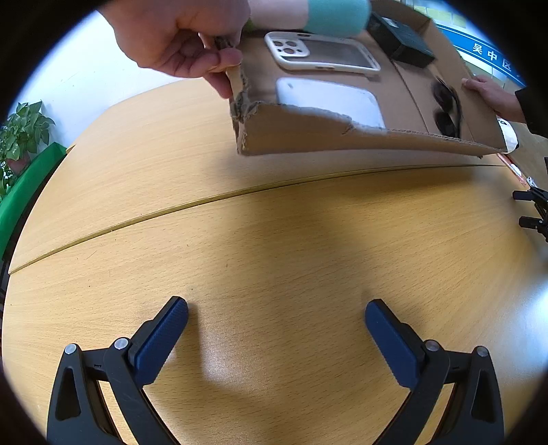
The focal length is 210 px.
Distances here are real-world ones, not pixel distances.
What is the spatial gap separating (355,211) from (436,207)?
0.321ft

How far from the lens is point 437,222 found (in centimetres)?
15.0

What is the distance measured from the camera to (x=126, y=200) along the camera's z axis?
164 mm

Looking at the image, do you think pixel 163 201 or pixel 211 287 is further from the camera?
pixel 163 201

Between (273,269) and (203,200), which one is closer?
(273,269)

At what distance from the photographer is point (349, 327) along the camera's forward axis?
0.105 metres

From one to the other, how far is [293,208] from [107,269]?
6.08 inches

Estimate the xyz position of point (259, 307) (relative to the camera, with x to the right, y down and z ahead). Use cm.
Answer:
(-0.9, 4.0, 11.3)

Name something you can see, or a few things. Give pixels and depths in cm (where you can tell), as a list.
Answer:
- teal plush toy (336,15)
- shallow cardboard tray (342,136)
- wooden table (274,239): 14.0 cm
- pale phone case (318,55)
- black box (400,37)

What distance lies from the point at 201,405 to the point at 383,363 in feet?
0.331

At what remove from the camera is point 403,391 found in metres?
0.078

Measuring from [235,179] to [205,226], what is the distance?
2.05 inches

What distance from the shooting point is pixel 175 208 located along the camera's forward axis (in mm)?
156

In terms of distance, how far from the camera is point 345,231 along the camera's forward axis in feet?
0.471

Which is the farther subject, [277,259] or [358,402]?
[277,259]

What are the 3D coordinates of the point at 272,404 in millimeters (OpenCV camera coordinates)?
(-2, 84, 81)

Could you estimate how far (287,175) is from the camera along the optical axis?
17.5 centimetres

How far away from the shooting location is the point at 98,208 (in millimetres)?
159
